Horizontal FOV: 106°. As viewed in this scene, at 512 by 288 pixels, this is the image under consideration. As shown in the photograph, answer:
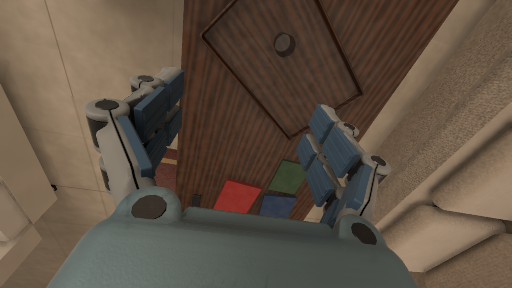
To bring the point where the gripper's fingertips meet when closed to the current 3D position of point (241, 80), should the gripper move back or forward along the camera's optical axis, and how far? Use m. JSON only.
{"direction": "forward", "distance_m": 0.635}

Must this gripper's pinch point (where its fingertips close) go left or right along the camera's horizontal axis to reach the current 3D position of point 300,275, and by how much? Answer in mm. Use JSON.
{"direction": "right", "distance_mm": 16}

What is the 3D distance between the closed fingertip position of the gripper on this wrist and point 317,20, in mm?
703

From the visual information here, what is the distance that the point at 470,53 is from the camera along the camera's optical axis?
40.55 inches

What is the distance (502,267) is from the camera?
1199 millimetres

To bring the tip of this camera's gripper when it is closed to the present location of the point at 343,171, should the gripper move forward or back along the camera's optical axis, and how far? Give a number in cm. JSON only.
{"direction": "back", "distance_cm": 3.9}

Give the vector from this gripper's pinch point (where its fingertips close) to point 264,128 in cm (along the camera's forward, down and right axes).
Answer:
(78.5, -5.8, 4.7)

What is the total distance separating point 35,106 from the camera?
125.7 cm

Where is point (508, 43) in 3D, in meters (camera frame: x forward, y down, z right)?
(0.892, -0.464, 1.165)

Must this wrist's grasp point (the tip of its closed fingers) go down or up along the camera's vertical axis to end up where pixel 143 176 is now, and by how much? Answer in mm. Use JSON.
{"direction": "down", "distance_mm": 27}

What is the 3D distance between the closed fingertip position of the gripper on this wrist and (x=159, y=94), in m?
0.066

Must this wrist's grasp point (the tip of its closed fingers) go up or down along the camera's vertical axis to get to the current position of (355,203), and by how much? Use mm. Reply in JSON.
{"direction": "down", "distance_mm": 40}

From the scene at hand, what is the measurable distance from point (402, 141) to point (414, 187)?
1.010ft

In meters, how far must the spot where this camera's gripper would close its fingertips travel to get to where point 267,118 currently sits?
0.763

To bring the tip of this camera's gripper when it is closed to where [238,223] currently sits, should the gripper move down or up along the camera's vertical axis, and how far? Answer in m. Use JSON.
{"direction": "down", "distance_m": 0.039}

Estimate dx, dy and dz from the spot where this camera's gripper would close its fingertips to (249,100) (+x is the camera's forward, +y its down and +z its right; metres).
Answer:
(0.697, -0.173, -0.022)

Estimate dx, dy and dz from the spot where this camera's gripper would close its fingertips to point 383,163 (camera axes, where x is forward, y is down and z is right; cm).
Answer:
(-5.0, 2.7, 7.1)

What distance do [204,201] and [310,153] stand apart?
47.49 inches

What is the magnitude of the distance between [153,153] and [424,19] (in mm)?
989

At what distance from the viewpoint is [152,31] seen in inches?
40.85
